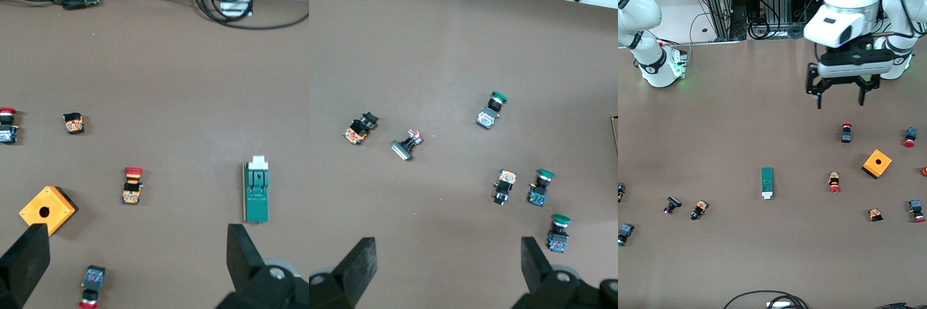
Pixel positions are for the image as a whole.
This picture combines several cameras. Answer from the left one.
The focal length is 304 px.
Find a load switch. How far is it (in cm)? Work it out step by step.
Pixel: (257, 190)
Opposite edges: (255, 155), (255, 223)
Span in the image = 223 - 155 = 68 px
Real span ≈ 13.7 cm
Distance from the camera = focal length * real span / span in the image = 304 * 13.7 / 68 = 61.2 cm
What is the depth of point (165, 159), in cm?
67.3
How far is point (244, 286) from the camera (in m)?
0.117
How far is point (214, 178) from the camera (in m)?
0.661
